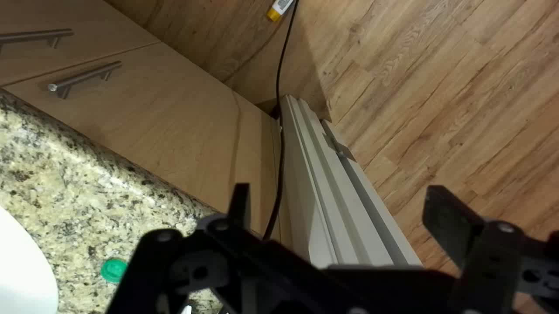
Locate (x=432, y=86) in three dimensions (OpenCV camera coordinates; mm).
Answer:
(573, -272, 1203)

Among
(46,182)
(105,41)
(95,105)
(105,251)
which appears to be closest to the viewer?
(46,182)

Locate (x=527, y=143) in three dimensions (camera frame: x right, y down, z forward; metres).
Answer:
(1.003, -0.062, 1.297)

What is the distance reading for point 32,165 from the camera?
336 mm

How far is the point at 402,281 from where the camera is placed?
91 mm

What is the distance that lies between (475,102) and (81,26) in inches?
50.59

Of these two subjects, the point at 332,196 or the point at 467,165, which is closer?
the point at 332,196

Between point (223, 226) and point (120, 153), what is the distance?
1.052 feet

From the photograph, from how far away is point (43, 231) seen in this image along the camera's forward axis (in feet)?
1.219

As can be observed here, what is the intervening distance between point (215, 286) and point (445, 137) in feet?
4.482

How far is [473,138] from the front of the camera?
1287 mm

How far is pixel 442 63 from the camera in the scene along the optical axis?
117.0 cm

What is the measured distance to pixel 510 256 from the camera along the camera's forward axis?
9.3cm

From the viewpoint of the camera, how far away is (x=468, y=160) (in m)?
1.326

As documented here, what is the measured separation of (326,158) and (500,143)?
100.3 cm

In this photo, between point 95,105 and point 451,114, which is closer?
point 95,105

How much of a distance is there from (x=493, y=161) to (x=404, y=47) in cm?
62.6

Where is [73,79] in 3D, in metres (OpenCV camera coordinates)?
(-0.268, -0.103, 0.418)

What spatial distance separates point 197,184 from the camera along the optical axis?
0.436 meters

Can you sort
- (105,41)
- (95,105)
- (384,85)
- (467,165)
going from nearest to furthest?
(95,105)
(105,41)
(384,85)
(467,165)

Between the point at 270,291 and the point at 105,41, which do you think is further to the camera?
the point at 105,41

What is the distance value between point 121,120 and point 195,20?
2.486 feet

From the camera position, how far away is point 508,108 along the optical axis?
1.237 metres
